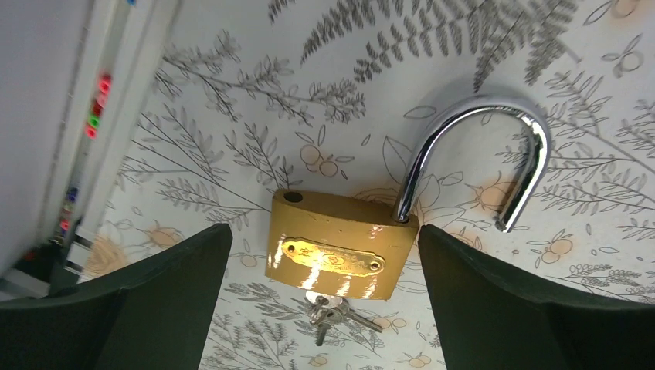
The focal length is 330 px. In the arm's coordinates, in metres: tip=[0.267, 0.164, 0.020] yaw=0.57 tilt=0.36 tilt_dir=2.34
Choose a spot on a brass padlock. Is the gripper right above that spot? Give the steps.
Brass padlock: at (342, 238)
Going straight down, the gripper lands at: (324, 230)
Error right in the image: about 0.009 m
Error up in the image: about -0.003 m
Image right, in the arm's axes = (cos(yaw), sin(yaw)) = (cos(0.57), sin(0.57)) = (0.842, 0.540)
Image up, in the arm's axes = (-sin(yaw), cos(yaw)) = (-0.540, 0.842)
Move = error right * image right + error up * image up = 0.009 * (0.842, 0.540) + (-0.003) * (-0.540, 0.842) = (0.009, 0.002) m
Goal = tip + move = (0.267, 0.164) + (0.009, 0.002) = (0.276, 0.166) m
Length of the move = sqrt(0.009^2 + 0.002^2) = 0.009 m
Lined up (within 0.02 m)? 0.009 < 0.02, so yes
